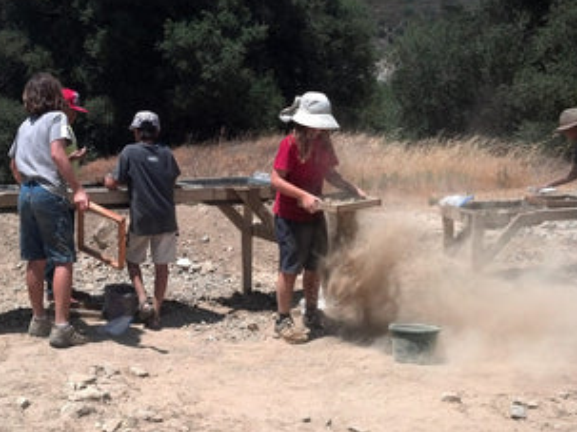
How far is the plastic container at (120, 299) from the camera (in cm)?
681.2
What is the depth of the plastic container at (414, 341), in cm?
559.0
